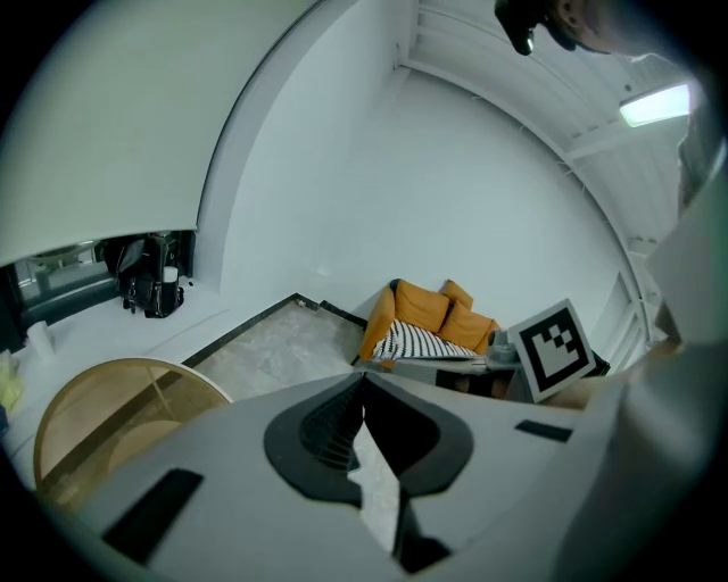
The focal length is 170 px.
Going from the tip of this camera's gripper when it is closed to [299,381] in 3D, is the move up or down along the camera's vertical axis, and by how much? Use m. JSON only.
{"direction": "down", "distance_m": 0.493}

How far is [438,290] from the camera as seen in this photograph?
5.189 ft

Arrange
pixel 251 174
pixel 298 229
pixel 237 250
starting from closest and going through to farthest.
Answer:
pixel 251 174 < pixel 237 250 < pixel 298 229

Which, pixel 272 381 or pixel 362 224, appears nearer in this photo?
pixel 272 381

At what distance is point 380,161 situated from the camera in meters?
1.294

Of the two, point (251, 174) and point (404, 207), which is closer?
point (251, 174)

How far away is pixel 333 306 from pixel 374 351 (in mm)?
827

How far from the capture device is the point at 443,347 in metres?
1.273

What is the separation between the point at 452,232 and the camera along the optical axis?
1.414 m

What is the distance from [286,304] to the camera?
154.9 centimetres

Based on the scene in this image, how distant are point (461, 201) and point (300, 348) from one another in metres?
1.816

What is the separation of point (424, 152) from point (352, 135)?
645 millimetres

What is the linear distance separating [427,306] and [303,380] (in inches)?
43.86

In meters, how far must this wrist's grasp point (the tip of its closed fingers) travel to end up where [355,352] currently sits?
1.364

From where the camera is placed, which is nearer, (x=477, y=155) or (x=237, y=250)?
(x=237, y=250)

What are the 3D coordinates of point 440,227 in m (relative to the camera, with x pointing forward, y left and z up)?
(1.414, -0.694, 0.562)

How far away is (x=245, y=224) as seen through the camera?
67.7 cm

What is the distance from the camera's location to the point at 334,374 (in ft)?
3.578

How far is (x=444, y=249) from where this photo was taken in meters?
1.466

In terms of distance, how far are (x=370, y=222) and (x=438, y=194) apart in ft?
2.164

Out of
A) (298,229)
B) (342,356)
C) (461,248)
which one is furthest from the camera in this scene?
(461,248)

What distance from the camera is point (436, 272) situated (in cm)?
153.5

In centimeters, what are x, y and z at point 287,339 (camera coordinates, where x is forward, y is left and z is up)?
(119.5, 56.6, -36.5)

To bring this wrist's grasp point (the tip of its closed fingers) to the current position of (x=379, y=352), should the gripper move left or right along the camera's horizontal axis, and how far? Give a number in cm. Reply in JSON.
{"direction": "right", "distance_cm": 9.6}

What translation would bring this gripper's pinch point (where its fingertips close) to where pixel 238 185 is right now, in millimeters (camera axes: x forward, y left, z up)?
(427, 509, 475)

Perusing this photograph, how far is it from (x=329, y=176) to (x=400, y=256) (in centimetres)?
90.3

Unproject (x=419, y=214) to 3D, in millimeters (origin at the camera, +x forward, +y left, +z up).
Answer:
(1402, -492, 673)
